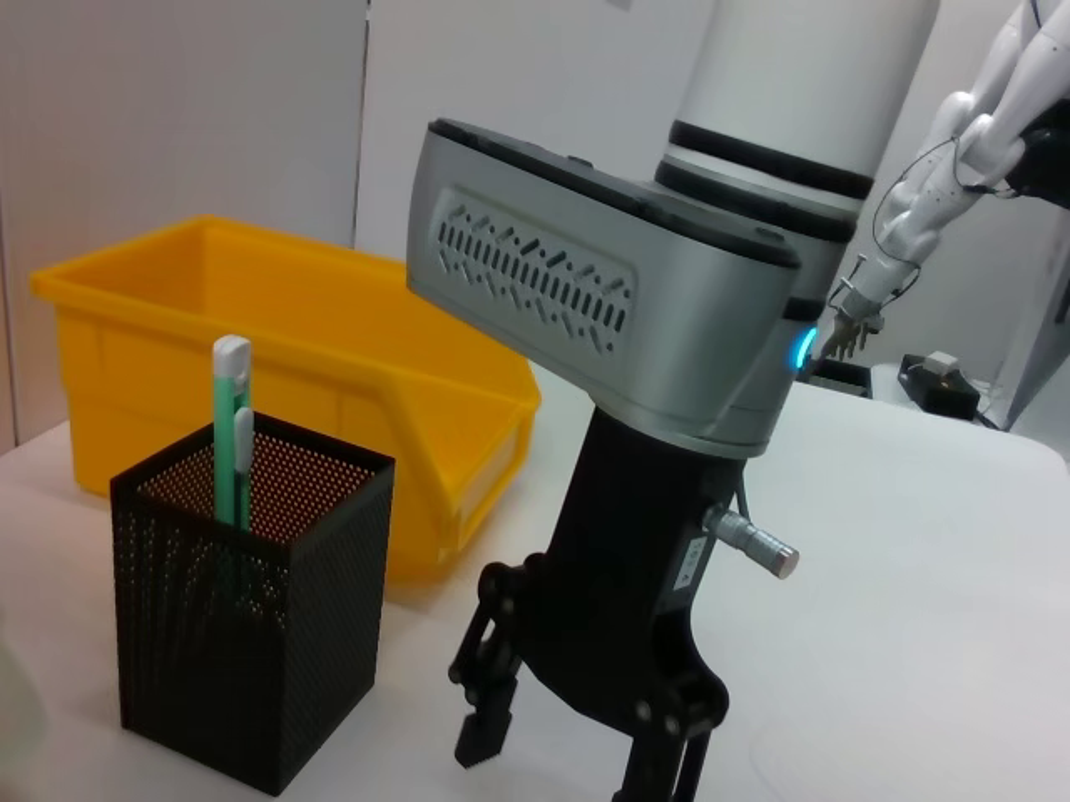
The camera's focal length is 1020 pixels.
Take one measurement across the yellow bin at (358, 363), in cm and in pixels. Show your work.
Physical size ≈ 24.0 cm
Edges: (59, 321), (522, 459)
Apparent size = √((522 − 59)² + (459 − 321)²) = 483 px
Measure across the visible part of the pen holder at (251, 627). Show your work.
Physical size ≈ 9.9 cm
Edges: (115, 590), (380, 615)
Apparent size = √((380 − 115)² + (615 − 590)²) = 266 px
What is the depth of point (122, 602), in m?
0.36
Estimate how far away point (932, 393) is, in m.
2.07
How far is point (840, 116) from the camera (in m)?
0.24
